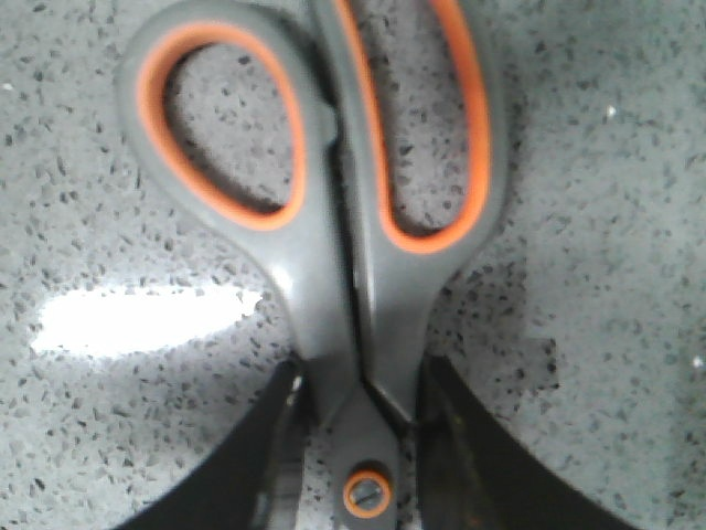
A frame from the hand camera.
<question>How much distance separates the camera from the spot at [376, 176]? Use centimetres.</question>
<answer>Around 12cm</answer>
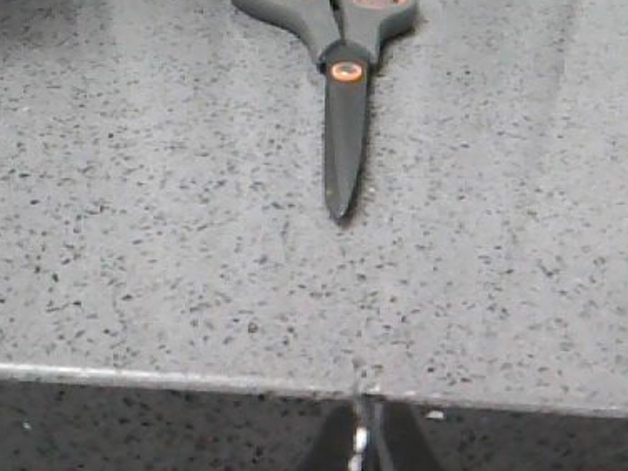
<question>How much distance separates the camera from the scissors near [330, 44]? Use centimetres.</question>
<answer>Around 31cm</answer>
